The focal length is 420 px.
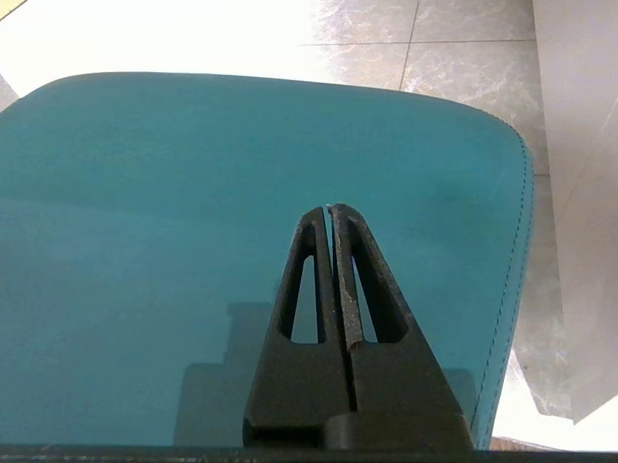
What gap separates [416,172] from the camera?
0.722 feet

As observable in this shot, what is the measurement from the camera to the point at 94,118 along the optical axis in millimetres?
292

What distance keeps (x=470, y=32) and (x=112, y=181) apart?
1.45 metres

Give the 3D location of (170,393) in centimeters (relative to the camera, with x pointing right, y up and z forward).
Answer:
(-5.7, -6.6, 16.8)

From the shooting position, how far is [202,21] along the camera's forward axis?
1.75m

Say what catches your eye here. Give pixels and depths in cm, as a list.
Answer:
- seat (142,212): 23.2 cm

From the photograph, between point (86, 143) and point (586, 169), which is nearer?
point (86, 143)

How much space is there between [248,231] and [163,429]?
0.320 ft

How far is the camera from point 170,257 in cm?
21.0

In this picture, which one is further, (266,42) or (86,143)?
(266,42)

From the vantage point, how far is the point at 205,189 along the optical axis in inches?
9.28

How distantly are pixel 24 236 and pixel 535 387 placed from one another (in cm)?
75.5

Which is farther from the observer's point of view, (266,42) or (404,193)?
(266,42)

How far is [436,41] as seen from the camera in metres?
1.38

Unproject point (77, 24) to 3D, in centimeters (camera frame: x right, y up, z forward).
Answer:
(-111.7, 99.9, 197.0)

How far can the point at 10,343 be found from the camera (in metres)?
0.19

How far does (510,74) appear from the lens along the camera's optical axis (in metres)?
1.21

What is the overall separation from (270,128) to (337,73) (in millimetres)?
1192
